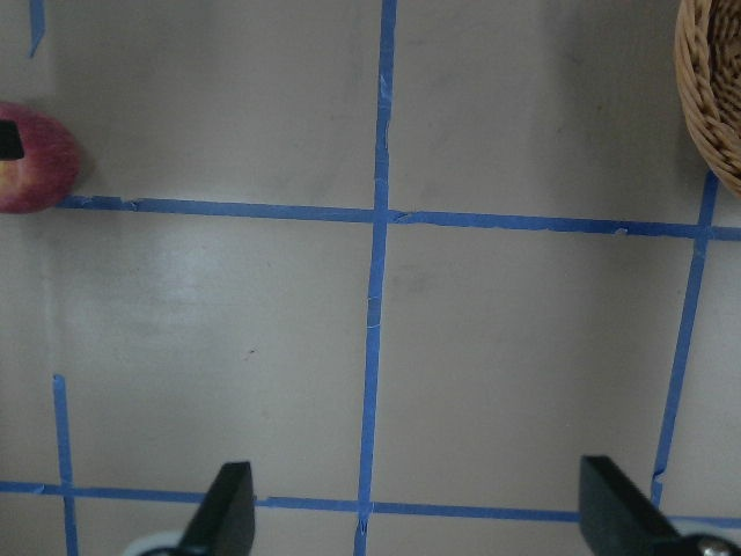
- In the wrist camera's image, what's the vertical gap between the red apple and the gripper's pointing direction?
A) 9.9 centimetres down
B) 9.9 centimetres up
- B
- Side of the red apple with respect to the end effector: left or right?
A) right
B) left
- B
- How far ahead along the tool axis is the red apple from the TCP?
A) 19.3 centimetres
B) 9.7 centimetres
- A
